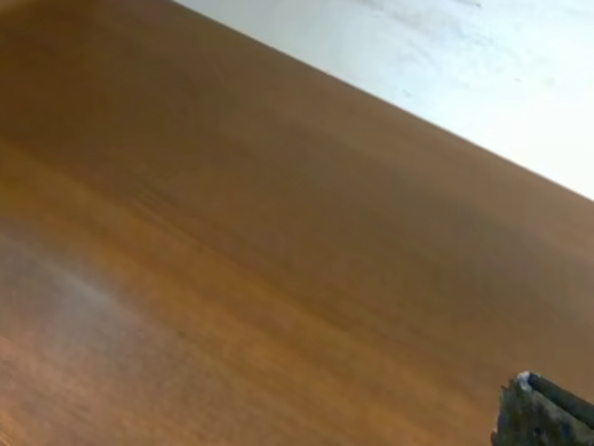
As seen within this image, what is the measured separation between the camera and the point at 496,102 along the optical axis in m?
0.785

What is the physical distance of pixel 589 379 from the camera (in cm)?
57.3

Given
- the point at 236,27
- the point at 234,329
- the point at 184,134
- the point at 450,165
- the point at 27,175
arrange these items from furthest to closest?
the point at 236,27
the point at 450,165
the point at 184,134
the point at 27,175
the point at 234,329

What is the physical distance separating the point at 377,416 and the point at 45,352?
0.256 meters

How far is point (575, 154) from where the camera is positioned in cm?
78.8

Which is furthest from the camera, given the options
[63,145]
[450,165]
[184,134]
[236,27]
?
[236,27]

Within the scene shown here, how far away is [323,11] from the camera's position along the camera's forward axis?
79.1 cm

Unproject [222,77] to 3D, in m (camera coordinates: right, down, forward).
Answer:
(-0.099, -0.190, 0.744)

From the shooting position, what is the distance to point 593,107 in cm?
74.8

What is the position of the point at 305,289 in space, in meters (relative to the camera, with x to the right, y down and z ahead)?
(0.007, 0.060, 0.534)

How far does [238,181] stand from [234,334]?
0.191 metres

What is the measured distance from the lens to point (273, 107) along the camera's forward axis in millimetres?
733

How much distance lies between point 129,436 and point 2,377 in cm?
9.6

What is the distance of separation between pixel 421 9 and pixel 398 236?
1.032ft

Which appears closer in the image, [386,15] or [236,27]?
[386,15]

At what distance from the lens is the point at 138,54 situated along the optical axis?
72.3cm

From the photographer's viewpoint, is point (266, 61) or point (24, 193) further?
point (266, 61)

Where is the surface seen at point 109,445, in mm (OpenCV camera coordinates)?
(-124, 147, 379)

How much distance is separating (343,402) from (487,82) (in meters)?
0.495

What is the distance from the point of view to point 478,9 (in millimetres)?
726

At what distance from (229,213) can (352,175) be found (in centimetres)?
17.7

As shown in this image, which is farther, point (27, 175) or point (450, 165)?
point (450, 165)

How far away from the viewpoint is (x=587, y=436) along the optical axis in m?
0.082
